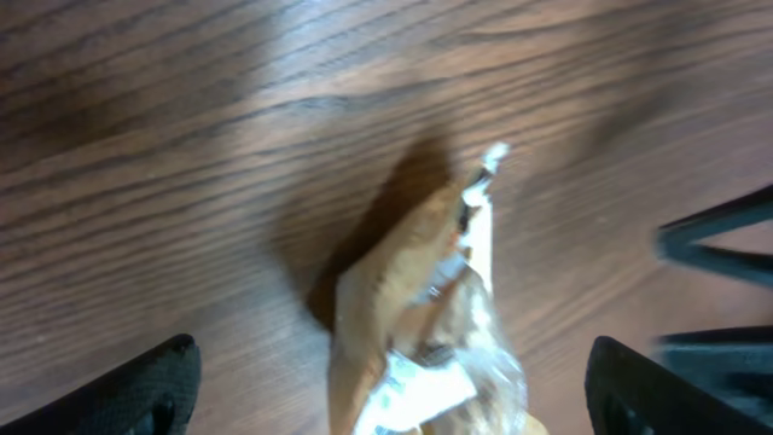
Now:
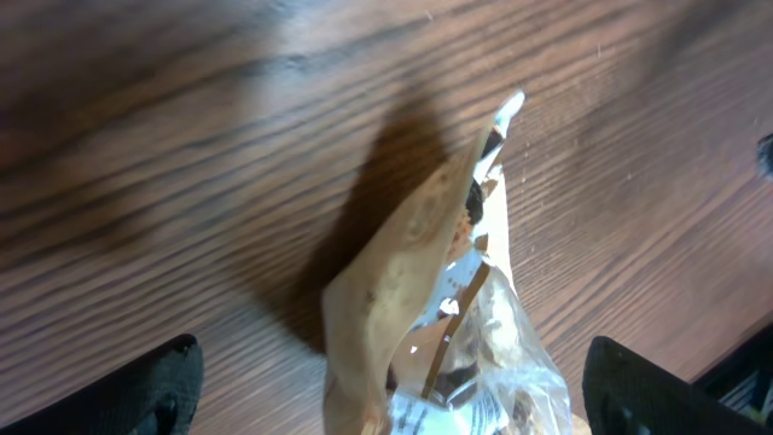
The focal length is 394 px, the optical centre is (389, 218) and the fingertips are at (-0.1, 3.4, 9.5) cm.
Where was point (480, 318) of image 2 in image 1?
[460, 306]
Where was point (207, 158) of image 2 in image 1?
[267, 164]
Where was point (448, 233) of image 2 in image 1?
[443, 239]
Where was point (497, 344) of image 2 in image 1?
[470, 330]
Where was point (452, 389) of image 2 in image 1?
[431, 356]
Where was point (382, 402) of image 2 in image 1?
[381, 356]
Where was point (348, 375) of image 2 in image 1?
[353, 342]
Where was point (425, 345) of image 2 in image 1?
[418, 320]
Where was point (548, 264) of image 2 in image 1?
[525, 284]
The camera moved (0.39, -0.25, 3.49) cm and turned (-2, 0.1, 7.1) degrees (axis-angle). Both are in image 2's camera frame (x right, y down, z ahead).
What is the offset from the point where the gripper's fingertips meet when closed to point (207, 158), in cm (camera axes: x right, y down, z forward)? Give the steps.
Match in image 1: (267, 164)
Lens distortion: small
Without the rotation = (267, 164) rotated by (2, -0.1, -7.1) degrees = (259, 166)
Shift in x = 259 - 207 = 52 px
Pixels from centre = 259 - 389 = -130 px
Depth = (focal length * move right - pixels from centre * move ahead) / shift = (394 * 0.39 - (-130) * 3.49) / 52 = (153.66 - (-453.7)) / 52 = 607.36 / 52 = 11.7 cm
Right of the camera = (x - centre x) * depth / focal length = (207 - 389) * 11.7 / 394 = -5.4 cm
Down from the camera = (y - centre y) * depth / focal length = (158 - 218) * 11.7 / 394 = -1.8 cm
From the fingertips = (right, down, depth) - fingertips = (-5.4, -1.8, 11.7) - (-0.1, 3.4, 9.5) = (-5.3, -5.2, 2.2) cm
Between the fingers? no
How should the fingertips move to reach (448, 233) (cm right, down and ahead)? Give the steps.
Match in image 1: (443, 239)
Lens distortion: small, but the parallax is too slight for a reliable depth
Depth: about 10.5 cm
Right of the camera = (x - centre x) * depth / focal length = (448 - 389) * 10.5 / 394 = 1.6 cm
Down from the camera = (y - centre y) * depth / focal length = (233 - 218) * 10.5 / 394 = 0.4 cm
From the fingertips = (right, down, depth) - fingertips = (1.6, 0.4, 10.5) - (-0.1, 3.4, 9.5) = (1.7, -3.0, 1.0) cm
Between the fingers? no
